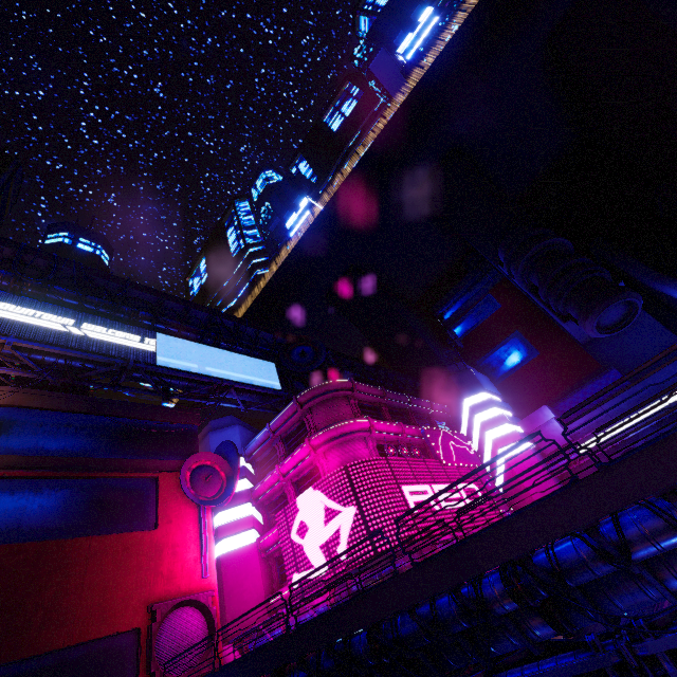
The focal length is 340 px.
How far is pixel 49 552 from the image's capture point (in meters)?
18.0

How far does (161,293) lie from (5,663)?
2536cm

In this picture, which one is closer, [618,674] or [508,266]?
[618,674]

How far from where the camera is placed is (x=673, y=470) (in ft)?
20.0

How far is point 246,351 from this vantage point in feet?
126

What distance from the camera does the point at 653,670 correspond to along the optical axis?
7113 millimetres

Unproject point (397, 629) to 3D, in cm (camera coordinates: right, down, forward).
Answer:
(164, 815, 947)

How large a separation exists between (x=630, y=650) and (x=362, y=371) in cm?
4355

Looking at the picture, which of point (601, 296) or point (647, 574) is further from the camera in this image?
point (601, 296)

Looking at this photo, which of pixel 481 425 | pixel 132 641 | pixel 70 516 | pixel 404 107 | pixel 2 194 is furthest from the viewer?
pixel 2 194

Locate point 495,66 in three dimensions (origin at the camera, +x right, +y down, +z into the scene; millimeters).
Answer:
(22217, -38524, 47875)

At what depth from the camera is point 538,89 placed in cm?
5144

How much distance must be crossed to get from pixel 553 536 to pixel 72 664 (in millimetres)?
22474

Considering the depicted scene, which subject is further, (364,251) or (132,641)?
(364,251)

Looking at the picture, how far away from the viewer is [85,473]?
21.5 metres

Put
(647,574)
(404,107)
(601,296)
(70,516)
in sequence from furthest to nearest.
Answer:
(404,107) → (601,296) → (70,516) → (647,574)

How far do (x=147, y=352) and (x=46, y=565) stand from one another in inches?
604

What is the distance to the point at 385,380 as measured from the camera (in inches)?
2132

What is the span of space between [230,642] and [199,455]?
14.7m

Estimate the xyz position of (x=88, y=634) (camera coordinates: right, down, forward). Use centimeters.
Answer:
(-1251, 1478, 1692)

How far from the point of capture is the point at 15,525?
1808 cm

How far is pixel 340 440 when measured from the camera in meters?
29.6

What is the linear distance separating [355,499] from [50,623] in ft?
57.1
